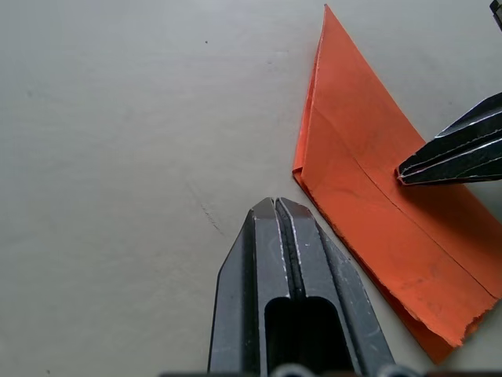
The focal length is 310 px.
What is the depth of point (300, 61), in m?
0.150
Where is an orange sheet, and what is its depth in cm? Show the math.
Position in the image: (426, 243)
Edges: (308, 91), (483, 313)
Size in pixels = √((483 - 308)² + (313 - 91)²) = 283 px
True size ≈ 11.0 cm
Distance = focal length · true size / size in pixels = 310 · 11.0 / 283 = 12.0 cm
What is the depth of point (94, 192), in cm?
9.4
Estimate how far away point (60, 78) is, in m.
0.107
